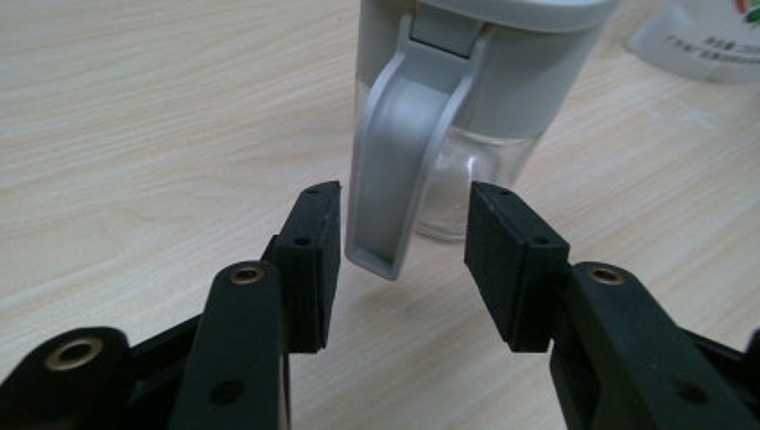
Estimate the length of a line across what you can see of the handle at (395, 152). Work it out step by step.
Real size ≈ 7.4 cm
Edges: (353, 260), (437, 49)
Size in the image = √((437 − 353)² + (260 − 49)²) = 227 px
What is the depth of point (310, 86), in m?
0.238
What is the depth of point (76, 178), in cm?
18.6
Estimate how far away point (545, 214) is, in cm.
19.5
